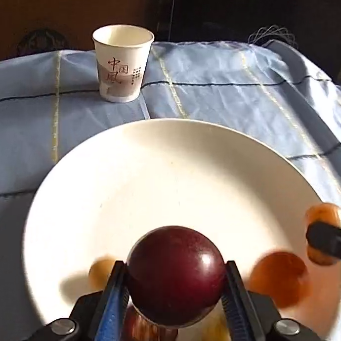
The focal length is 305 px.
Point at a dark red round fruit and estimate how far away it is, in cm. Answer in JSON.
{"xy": [176, 272], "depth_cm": 10.3}
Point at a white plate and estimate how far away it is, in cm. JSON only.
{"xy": [129, 176], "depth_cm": 28.1}
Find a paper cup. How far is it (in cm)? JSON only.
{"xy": [123, 70], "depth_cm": 33.2}
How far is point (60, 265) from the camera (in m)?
0.207
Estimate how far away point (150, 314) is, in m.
0.107
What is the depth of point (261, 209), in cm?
28.8
